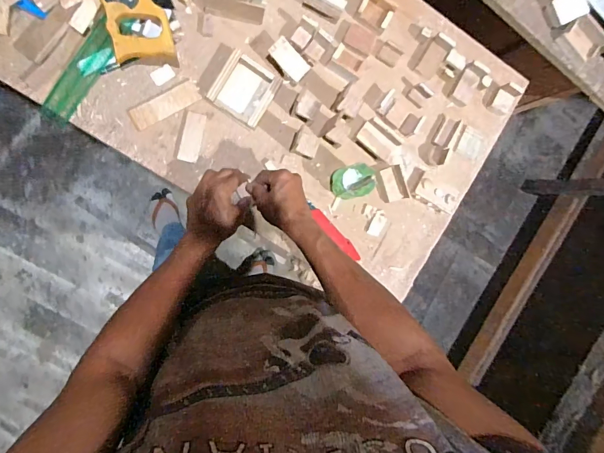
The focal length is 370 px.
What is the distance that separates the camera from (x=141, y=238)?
4.312 feet

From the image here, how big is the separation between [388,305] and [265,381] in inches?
7.77

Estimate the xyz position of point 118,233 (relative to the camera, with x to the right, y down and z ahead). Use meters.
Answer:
(-0.672, 0.025, 1.289)

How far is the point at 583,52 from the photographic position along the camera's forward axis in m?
0.775

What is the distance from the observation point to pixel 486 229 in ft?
6.085

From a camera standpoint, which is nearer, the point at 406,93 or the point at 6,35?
the point at 6,35

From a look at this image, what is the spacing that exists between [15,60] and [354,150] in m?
0.576

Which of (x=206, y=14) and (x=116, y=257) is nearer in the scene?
(x=206, y=14)

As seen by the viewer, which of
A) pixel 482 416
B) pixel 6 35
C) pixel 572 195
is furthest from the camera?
pixel 572 195

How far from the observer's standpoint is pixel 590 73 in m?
0.806

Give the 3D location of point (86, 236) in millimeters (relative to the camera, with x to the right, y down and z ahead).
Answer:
(-778, 37, 1258)

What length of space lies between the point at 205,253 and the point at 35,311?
1.112 meters

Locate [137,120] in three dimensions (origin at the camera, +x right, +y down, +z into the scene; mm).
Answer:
(-276, -176, 591)

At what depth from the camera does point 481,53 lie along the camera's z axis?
2.514 feet

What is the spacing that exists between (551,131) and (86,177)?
2.114m

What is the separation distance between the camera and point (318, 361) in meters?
0.348

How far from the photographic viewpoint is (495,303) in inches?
69.27

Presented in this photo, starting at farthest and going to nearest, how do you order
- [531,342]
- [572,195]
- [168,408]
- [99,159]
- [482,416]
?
[572,195], [531,342], [99,159], [482,416], [168,408]

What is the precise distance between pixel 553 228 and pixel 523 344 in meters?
0.534

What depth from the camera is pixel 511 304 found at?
1.672m

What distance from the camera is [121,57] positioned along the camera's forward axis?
1.786 feet

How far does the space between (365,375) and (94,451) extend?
0.742 feet

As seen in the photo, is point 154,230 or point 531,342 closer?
point 154,230
